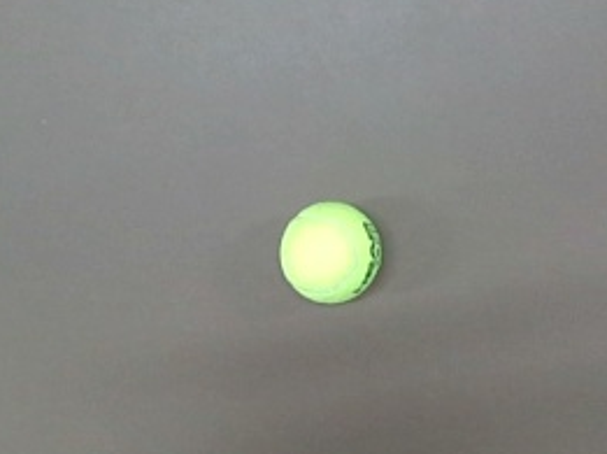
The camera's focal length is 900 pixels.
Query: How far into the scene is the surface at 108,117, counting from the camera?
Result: 61.6 cm.
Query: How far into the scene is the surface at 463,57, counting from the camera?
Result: 57.9 cm.
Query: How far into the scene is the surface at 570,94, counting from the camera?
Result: 57.3 cm.
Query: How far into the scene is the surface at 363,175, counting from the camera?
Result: 60.0 cm.
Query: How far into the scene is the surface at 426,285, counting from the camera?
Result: 60.8 cm.
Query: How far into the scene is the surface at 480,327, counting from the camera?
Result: 60.8 cm.
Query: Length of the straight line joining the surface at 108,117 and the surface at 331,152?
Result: 15.1 cm.
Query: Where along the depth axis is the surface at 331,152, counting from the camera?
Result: 60.1 cm.
